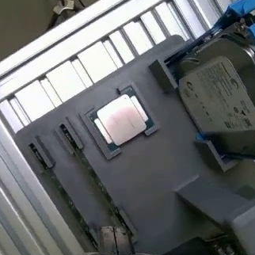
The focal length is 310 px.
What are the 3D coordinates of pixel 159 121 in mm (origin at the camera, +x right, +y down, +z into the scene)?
(33, -6, 339)

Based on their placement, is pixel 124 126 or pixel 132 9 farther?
pixel 132 9

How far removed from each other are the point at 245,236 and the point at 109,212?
158mm

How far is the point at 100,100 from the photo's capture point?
32.9cm

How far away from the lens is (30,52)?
328 mm

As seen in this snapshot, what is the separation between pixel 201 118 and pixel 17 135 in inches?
7.46

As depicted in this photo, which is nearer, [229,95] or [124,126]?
[229,95]

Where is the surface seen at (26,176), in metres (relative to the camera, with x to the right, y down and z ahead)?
(-0.110, 0.053, 0.327)

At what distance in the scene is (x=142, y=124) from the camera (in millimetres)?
322

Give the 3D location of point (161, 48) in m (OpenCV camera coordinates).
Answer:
(0.035, -0.083, 0.342)

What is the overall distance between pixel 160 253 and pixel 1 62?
267 millimetres

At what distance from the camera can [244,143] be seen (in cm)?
26.8

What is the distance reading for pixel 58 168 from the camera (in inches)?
12.79

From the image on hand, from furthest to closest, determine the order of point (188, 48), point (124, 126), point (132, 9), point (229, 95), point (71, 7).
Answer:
point (71, 7), point (132, 9), point (124, 126), point (188, 48), point (229, 95)

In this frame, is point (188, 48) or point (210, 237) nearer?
point (188, 48)

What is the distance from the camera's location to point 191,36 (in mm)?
355

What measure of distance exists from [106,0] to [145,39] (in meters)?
0.058

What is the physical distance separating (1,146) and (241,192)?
261mm

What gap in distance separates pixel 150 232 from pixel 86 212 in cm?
7.2

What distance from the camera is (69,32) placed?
33.4 centimetres

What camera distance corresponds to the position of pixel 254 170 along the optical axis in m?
0.354

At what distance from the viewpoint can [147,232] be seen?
336mm

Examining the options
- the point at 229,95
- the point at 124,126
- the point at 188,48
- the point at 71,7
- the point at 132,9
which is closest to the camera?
the point at 229,95
